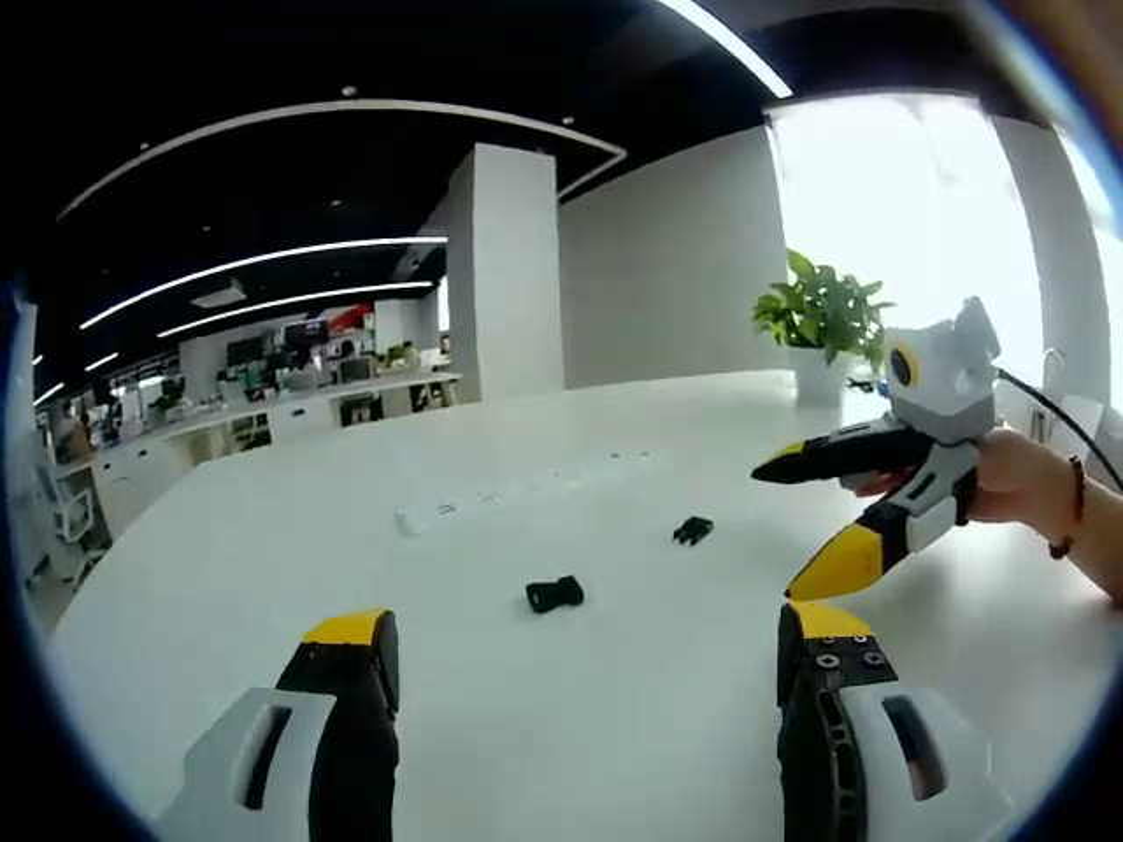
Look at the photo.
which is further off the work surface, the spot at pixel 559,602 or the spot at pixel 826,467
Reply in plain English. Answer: The spot at pixel 826,467 is higher.
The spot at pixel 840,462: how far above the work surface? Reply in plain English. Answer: Its height is 5.4 centimeters.
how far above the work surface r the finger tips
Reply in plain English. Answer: The drop is 5.4 centimeters.
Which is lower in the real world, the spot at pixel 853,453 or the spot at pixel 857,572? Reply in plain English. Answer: It's the spot at pixel 857,572.
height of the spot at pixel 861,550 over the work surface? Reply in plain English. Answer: It's 4.9 centimeters up.
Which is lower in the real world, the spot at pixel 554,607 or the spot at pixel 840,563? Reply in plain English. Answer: The spot at pixel 554,607 is lower.
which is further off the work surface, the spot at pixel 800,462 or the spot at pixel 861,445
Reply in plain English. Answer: The spot at pixel 861,445 is higher.
